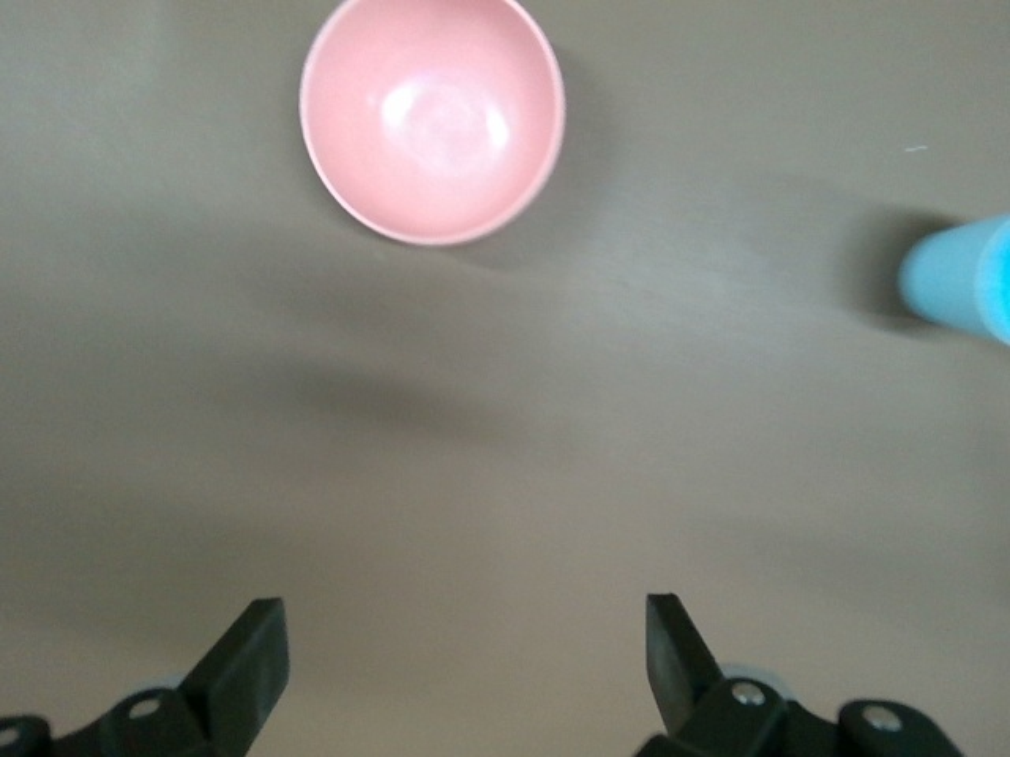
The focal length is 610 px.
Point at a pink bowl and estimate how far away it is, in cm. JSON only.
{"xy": [434, 115], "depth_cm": 35.5}
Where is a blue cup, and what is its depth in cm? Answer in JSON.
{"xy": [968, 278], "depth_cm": 31.1}
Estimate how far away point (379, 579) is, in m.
0.41
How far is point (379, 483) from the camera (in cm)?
40.0
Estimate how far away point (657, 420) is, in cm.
39.3
